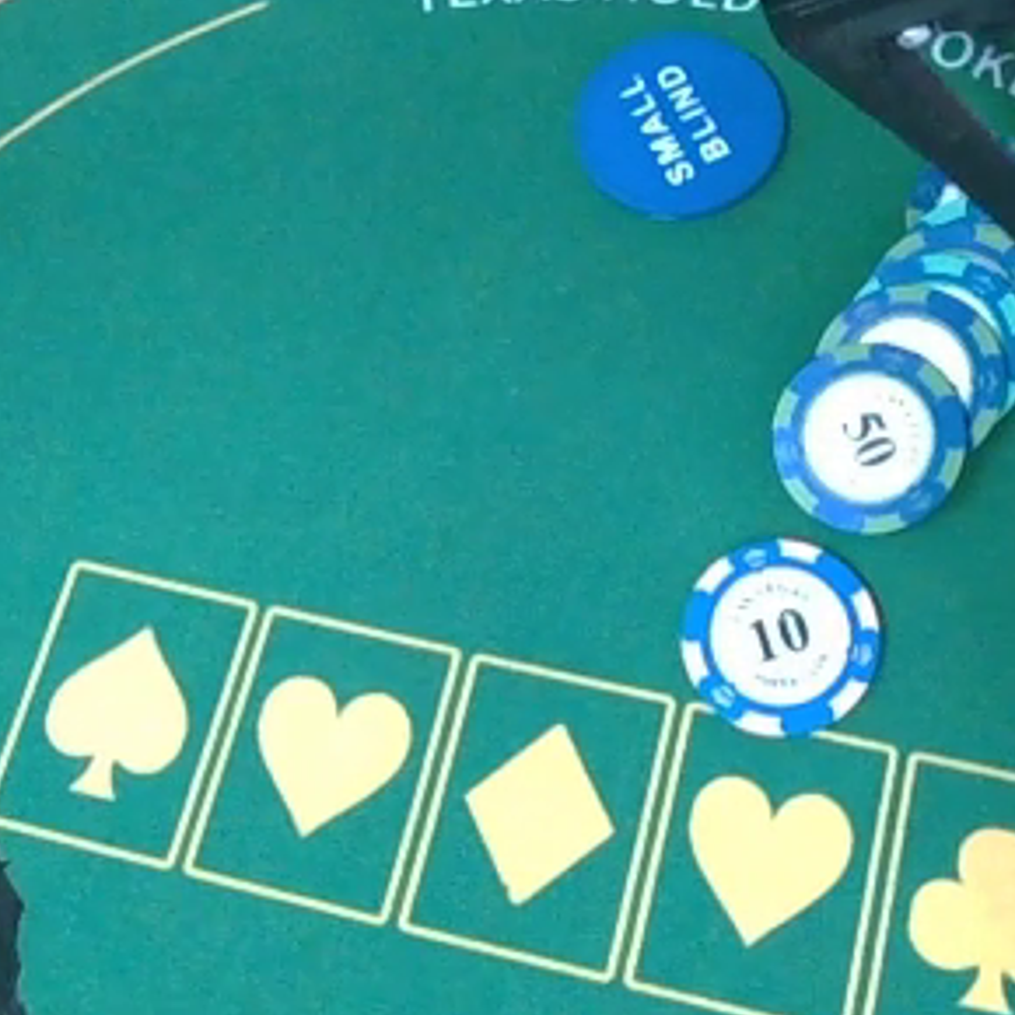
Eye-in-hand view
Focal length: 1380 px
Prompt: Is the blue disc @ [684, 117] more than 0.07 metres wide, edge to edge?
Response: no

